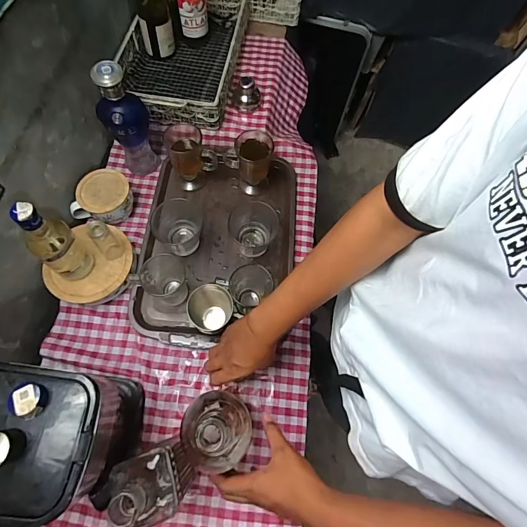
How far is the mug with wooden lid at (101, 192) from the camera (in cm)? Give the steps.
Endpoints: (70, 204), (133, 204)
Real size ≈ 12.7 cm
Apparent size = 133 − 70 = 63 px
Focal length ≈ 350 px
Distance from the camera = focal length × real size / apparent size = 350 × 12.7 / 63 = 70.6 cm
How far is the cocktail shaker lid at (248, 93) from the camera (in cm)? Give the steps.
Endpoints: (247, 75), (247, 111)
Real size ≈ 8.2 cm
Apparent size = 111 − 75 = 36 px
Distance from the camera = focal length × real size / apparent size = 350 × 8.2 / 36 = 79.7 cm
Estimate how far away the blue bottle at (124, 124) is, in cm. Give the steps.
Endpoints: (93, 65), (156, 168)
Real size ≈ 23.6 cm
Apparent size = √((156 − 93)² + (168 − 65)²) = 121 px
Distance from the camera = focal length × real size / apparent size = 350 × 23.6 / 121 = 68.3 cm
